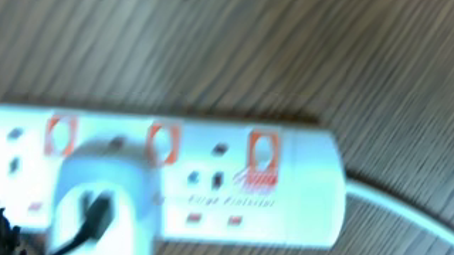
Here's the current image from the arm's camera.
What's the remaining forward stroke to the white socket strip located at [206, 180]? 12.8 centimeters
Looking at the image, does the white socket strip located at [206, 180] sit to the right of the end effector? no
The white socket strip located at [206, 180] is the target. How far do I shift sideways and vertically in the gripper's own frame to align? left by 2.5 centimeters; down by 8.3 centimeters
